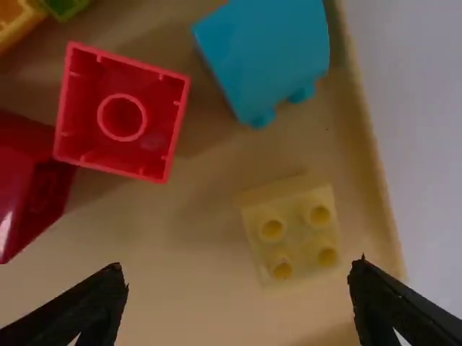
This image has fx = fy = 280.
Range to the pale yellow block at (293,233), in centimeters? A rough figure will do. 10 centimeters.
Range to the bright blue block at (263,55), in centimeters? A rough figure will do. 7 centimeters.
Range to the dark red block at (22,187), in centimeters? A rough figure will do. 7 centimeters.
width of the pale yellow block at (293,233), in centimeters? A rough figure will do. 3 centimeters.
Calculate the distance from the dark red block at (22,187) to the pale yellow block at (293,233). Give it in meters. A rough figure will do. 0.08 meters.
